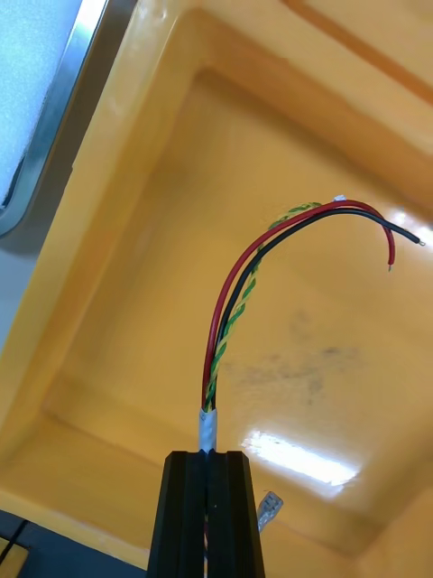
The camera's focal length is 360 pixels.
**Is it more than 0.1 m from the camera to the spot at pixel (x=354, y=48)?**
Yes.

